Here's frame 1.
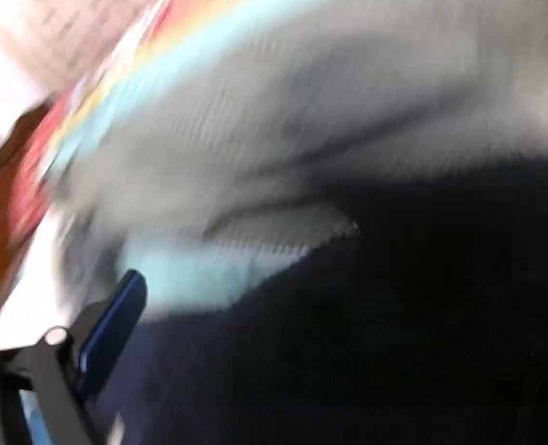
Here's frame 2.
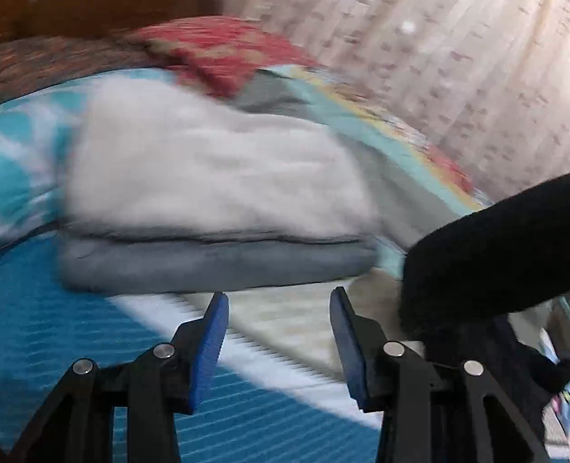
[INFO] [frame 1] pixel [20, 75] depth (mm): 877
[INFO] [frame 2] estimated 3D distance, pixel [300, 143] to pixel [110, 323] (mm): 387
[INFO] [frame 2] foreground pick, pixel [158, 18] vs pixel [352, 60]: pixel [158, 18]
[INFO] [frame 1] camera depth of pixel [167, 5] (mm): 380
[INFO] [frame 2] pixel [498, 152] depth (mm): 1150
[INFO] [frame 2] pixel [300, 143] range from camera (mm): 453
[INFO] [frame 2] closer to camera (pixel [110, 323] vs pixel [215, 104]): pixel [110, 323]
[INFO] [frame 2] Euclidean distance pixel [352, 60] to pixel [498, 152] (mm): 933
